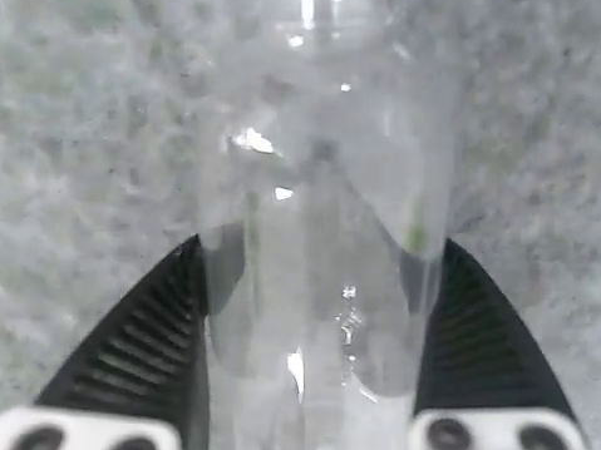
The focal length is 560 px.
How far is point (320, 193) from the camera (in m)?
0.11
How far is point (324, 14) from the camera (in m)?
0.10
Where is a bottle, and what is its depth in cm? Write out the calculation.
Location: (328, 137)
Endpoints: (200, 188), (448, 188)
Size in pixels = 448 - 200 = 248 px
Actual size ≈ 5.0 cm
Depth = focal length · actual size / size in pixels = 560 · 5.0 / 248 = 11.3 cm
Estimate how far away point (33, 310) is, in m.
0.14
